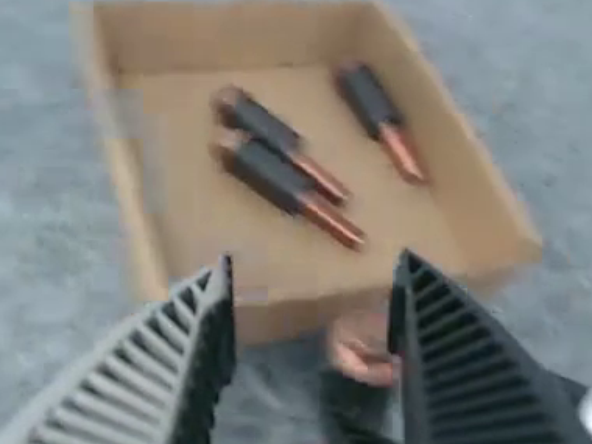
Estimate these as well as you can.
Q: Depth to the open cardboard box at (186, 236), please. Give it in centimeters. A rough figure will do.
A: 29 cm
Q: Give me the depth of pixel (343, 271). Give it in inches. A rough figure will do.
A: 12 in
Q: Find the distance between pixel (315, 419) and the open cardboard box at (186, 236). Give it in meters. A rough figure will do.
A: 0.09 m
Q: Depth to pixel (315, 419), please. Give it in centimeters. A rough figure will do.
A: 26 cm
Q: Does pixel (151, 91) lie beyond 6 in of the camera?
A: yes
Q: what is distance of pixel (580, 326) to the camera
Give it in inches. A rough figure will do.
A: 13 in
